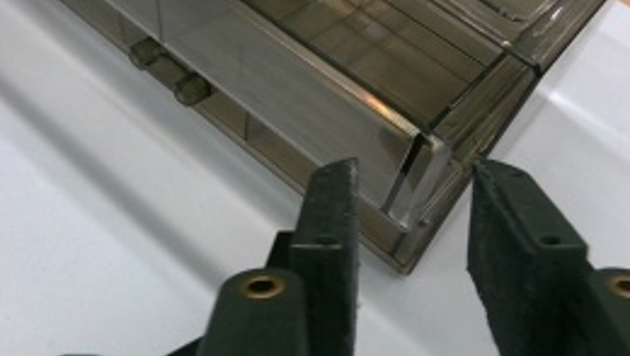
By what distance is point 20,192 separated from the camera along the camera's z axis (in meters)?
0.19

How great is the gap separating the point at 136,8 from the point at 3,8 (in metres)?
0.09

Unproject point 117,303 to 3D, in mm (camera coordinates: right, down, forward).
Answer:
(-60, 39, 171)

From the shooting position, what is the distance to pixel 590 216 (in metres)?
0.21

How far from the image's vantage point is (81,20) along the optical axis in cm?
23.8

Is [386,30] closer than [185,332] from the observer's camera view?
No

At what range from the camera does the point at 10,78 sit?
0.707ft

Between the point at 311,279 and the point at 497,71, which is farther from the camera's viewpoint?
the point at 497,71

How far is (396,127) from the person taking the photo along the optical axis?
9.9 cm

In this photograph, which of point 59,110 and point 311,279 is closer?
point 311,279

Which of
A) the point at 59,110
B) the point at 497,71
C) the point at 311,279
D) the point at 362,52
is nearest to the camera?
the point at 311,279

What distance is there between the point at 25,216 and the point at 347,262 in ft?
0.48

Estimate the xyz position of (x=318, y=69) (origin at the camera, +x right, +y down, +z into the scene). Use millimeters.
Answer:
(1, -23, 113)

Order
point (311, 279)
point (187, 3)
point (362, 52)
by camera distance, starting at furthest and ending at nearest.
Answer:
point (362, 52), point (187, 3), point (311, 279)

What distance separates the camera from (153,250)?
18.2 centimetres

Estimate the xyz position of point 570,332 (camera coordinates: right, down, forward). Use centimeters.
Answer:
(3.7, 2.2, 7.2)

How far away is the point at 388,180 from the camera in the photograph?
117mm

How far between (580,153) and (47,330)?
0.22m

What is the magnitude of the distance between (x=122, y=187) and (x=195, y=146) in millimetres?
30

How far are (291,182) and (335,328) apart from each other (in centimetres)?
12.5

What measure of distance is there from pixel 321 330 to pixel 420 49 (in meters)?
0.20

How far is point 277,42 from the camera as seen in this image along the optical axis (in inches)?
4.82

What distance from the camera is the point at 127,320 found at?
0.552ft
